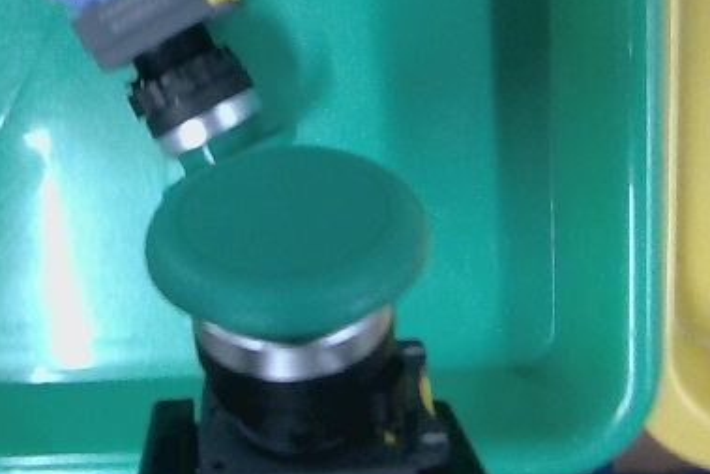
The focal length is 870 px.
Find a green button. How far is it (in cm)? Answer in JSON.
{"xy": [280, 242], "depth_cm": 13.2}
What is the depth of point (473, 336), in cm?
25.1
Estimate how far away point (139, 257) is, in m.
0.256
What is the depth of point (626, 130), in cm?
20.9
